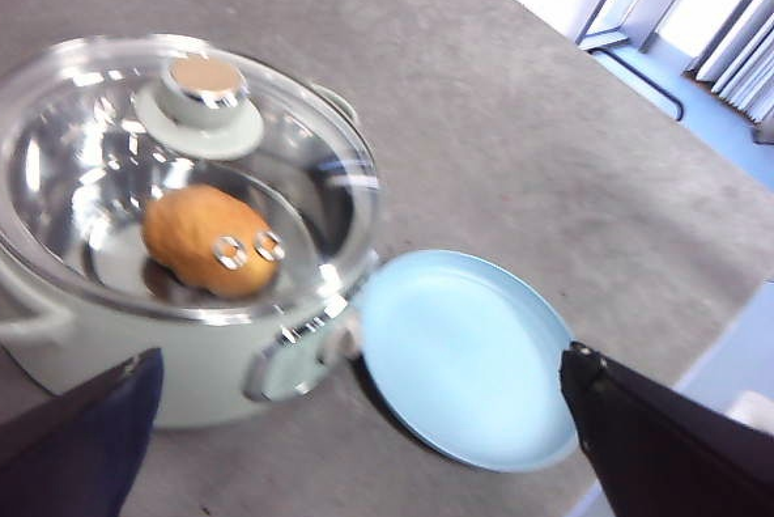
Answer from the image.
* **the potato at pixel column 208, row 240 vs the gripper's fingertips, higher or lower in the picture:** higher
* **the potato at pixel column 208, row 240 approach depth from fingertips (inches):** 9.1
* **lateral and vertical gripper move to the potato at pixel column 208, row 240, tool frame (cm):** 9.7 to the left, 5.5 down
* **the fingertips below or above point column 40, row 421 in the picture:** above
